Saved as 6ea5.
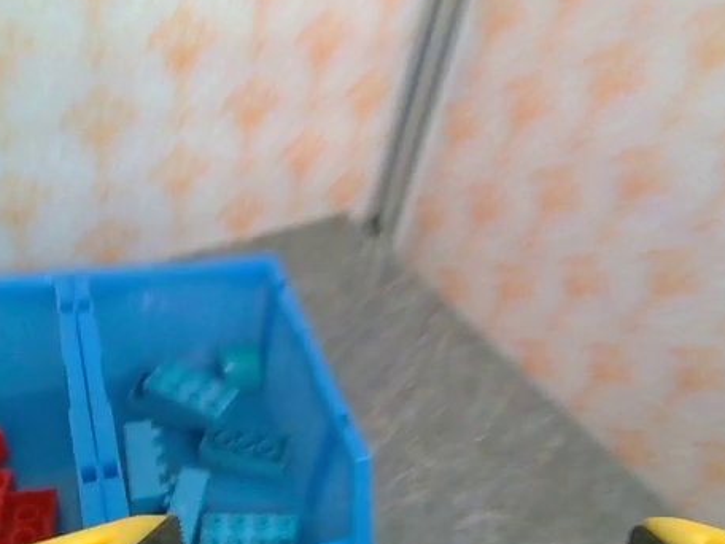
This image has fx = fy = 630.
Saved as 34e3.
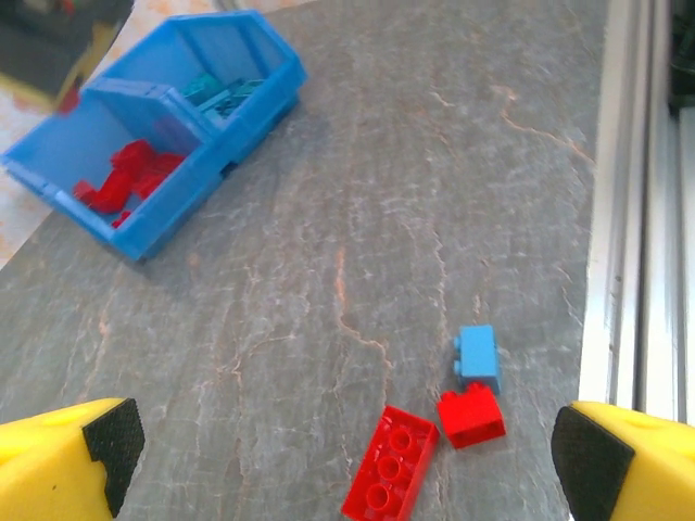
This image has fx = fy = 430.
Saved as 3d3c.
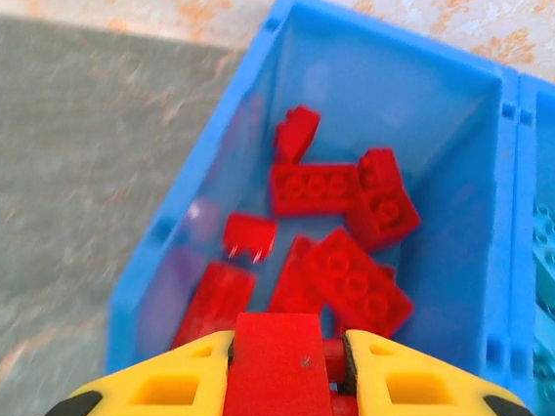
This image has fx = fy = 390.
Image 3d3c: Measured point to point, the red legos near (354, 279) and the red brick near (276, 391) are 16.6 cm apart.
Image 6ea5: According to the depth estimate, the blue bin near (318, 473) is 43.8 cm from the camera.
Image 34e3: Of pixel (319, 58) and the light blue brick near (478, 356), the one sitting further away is pixel (319, 58).
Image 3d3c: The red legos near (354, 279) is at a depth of 22.7 cm.
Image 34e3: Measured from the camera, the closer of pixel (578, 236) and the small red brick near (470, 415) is the small red brick near (470, 415).
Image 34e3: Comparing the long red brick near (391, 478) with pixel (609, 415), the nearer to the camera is pixel (609, 415).
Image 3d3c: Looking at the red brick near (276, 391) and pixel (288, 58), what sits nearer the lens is the red brick near (276, 391).
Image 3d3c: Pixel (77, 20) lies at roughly 34.6 cm from the camera.
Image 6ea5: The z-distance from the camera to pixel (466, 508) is 50.1 cm.
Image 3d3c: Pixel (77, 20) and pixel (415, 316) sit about 36.9 cm from each other.
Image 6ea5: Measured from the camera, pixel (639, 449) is 62.1 cm away.
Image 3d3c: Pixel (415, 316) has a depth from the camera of 21.9 cm.
